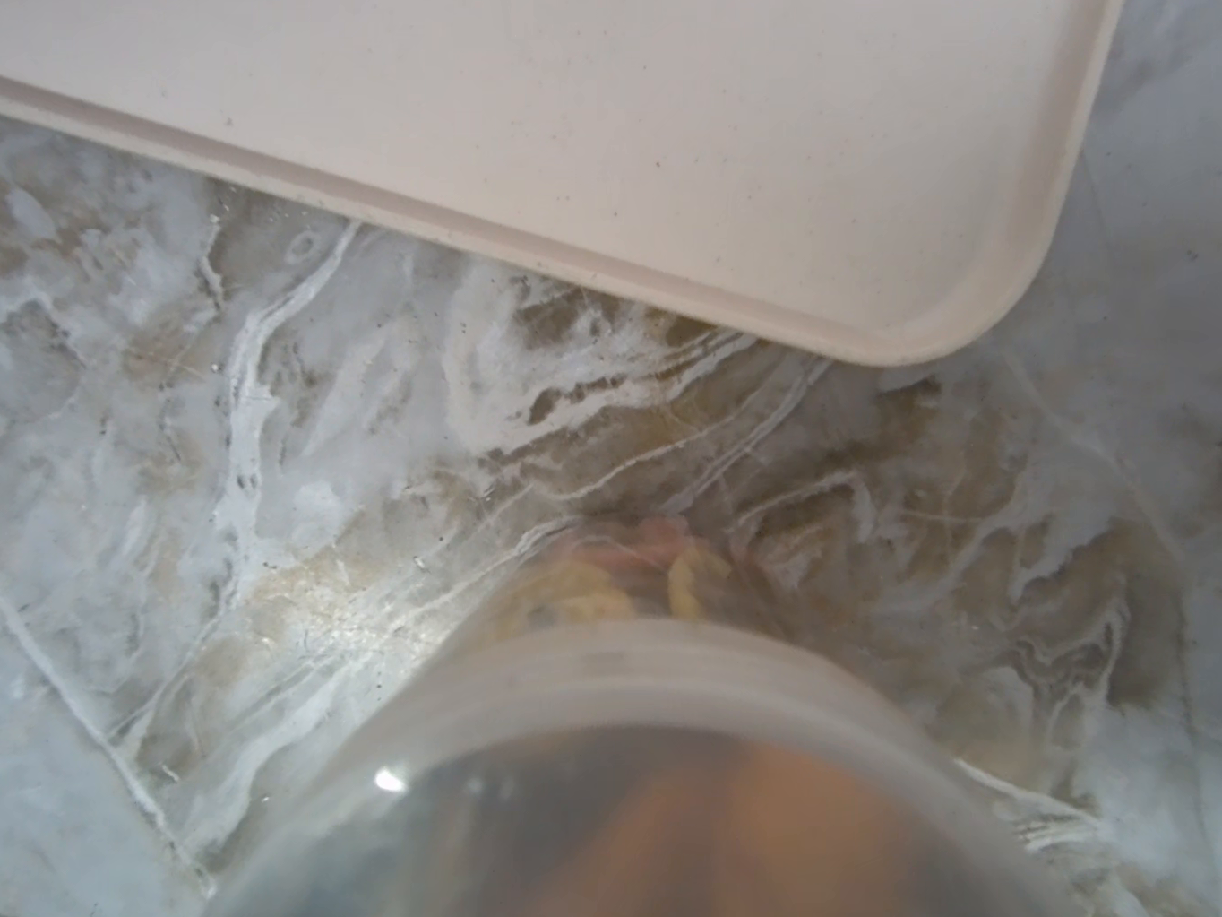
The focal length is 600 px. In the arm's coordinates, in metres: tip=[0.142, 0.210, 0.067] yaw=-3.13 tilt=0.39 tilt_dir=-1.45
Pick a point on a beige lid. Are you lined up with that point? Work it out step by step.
Beige lid: pixel (782, 153)
Where the gripper would land: (654, 698)
Error right in the picture: about 0.027 m
Error up in the picture: about 0.121 m
Picture right, in the arm's axes = (cos(yaw), sin(yaw)) = (cos(-3.13), sin(-3.13)) = (-1.000, -0.012)
Picture up, in the arm's axes = (-sin(yaw), cos(yaw)) = (0.012, -1.000)
Move = error right * picture right + error up * picture up = 0.027 * (-1.000, -0.012) + 0.121 * (0.012, -1.000) = (-0.026, -0.121) m
Goal = tip + move = (0.142, 0.210) + (-0.026, -0.121) = (0.116, 0.089) m
Distance to move = sqrt((-0.026)^2 + (-0.121)^2) = 0.124 m
Lined up (within 0.02 m)? 0.124 >= 0.02, so no
